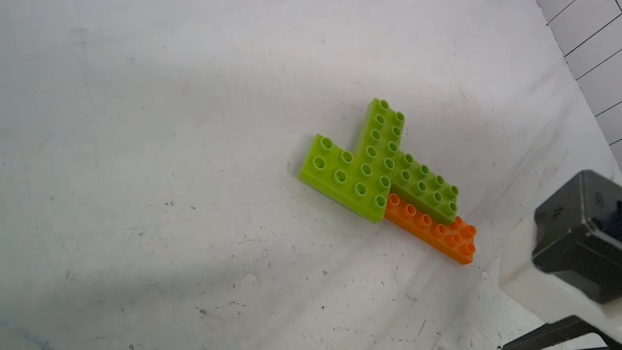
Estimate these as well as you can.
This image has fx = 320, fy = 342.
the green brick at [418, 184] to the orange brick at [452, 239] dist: 2.0 inches
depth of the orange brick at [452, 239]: 10.0 inches
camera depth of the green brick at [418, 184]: 9.6 inches
